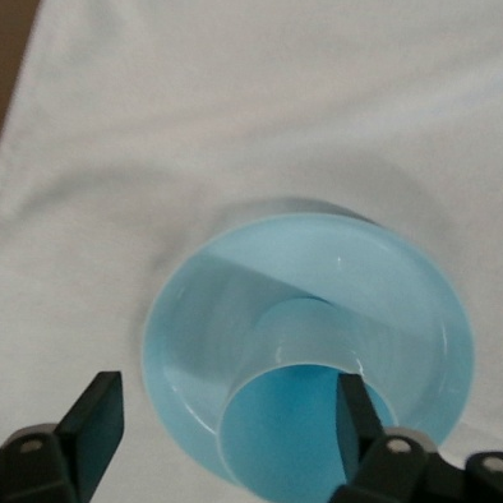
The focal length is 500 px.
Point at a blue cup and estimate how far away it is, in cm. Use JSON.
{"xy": [290, 301], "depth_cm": 27.5}
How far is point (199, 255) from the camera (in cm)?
27.0
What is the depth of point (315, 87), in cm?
24.5
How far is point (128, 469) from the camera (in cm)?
32.5
